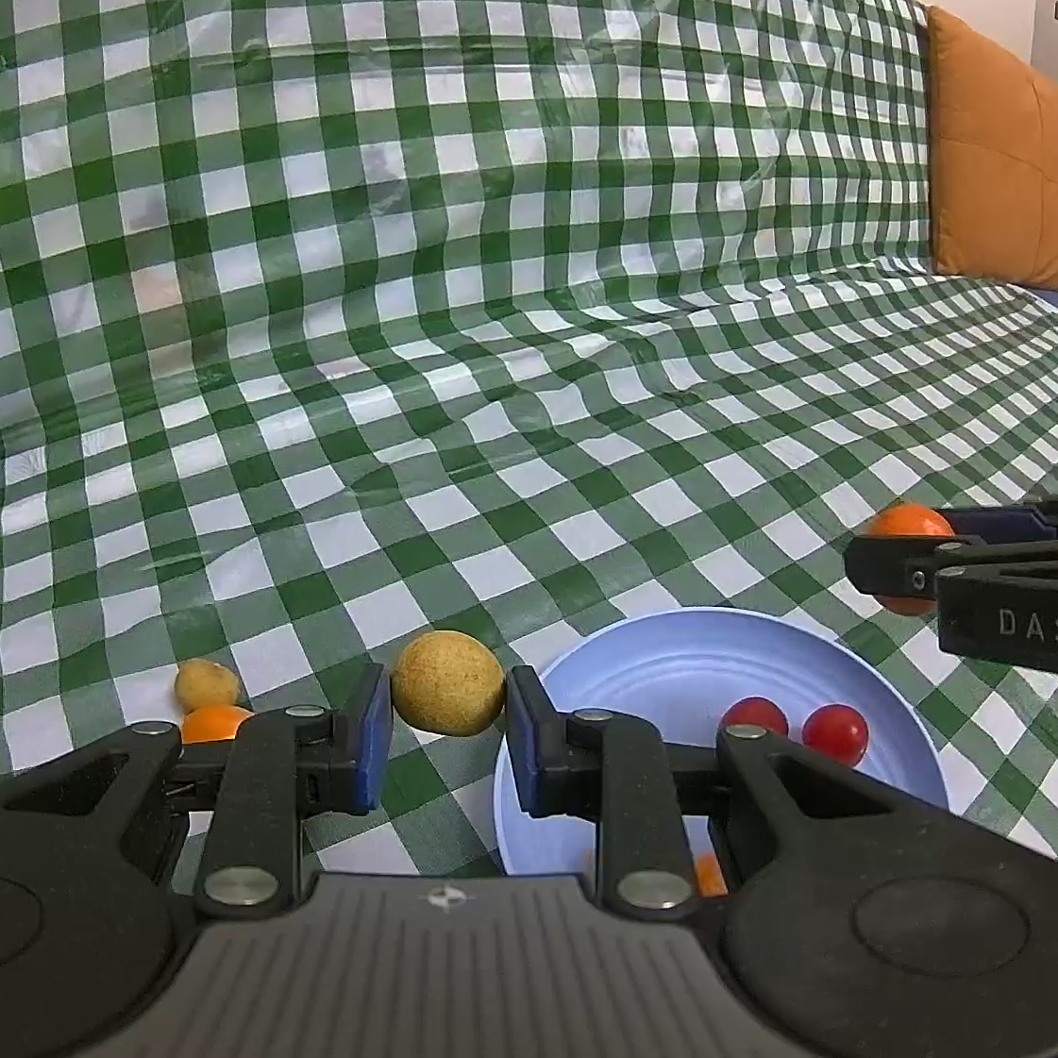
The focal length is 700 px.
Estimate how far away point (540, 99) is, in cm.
52.3
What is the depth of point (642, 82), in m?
0.553
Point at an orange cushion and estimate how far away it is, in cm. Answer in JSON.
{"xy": [977, 165], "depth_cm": 75.8}
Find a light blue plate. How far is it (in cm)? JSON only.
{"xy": [672, 667], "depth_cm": 31.9}
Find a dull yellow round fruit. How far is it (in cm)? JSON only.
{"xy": [447, 676], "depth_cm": 14.5}
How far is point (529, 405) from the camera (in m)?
0.492
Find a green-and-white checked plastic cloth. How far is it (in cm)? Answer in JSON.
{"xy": [279, 280], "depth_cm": 49.7}
